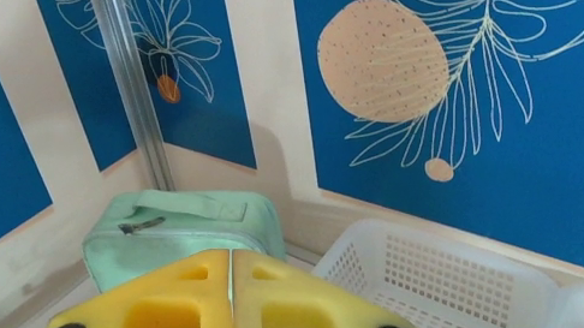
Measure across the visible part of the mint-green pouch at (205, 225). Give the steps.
Actual span ≈ 25.2 cm
Endpoints: (83, 248), (275, 213)
Span in pixels = √((275 − 83)² + (248 − 213)²) = 195 px
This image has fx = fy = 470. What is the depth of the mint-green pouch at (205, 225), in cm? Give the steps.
Depth = focal length × actual span ÷ span in pixels = 470 × 25.2 ÷ 195 = 60.7 cm
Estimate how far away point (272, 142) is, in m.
0.787
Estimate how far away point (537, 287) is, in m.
0.559
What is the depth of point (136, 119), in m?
0.968
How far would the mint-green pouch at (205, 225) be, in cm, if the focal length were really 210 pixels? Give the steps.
Depth = focal length × actual span ÷ span in pixels = 210 × 25.2 ÷ 195 = 27.1 cm
